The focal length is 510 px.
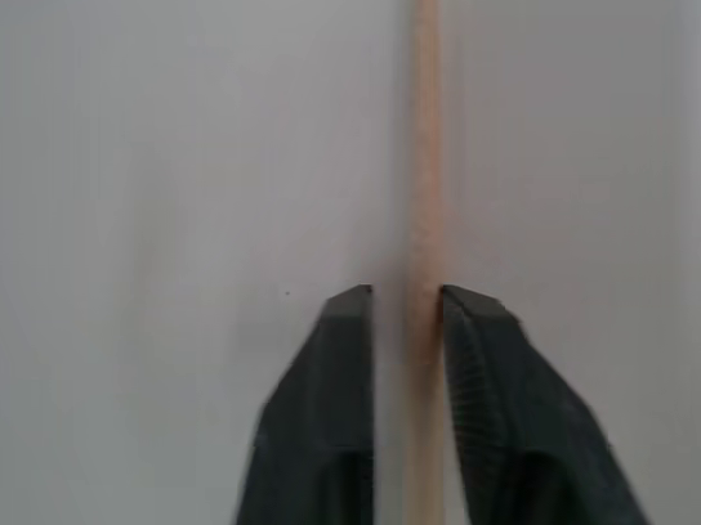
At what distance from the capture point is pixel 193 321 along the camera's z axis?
4.09 inches

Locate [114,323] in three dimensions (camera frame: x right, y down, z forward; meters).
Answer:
(-0.048, 0.013, 0.104)

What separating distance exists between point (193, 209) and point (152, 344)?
29 millimetres

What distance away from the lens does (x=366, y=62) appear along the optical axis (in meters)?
0.107

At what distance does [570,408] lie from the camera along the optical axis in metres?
0.065

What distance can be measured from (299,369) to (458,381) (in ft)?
0.077

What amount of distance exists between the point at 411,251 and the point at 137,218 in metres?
0.057

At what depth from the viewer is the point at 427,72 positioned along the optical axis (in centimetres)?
10.6

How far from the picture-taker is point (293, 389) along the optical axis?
0.223 ft

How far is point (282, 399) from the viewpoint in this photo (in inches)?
2.64

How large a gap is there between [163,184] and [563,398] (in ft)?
0.281

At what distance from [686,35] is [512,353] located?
0.099 meters

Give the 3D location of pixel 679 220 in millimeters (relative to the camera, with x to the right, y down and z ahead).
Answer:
(72, -9, 110)

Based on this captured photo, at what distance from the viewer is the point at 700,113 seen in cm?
11.5

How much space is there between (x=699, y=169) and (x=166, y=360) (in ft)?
0.404

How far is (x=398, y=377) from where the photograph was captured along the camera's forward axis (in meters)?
0.095

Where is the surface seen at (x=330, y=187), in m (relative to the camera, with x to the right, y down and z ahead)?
(-0.004, -0.015, 0.105)

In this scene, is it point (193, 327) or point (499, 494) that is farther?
point (193, 327)

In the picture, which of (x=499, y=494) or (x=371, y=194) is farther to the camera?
(x=371, y=194)

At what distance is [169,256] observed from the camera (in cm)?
10.5
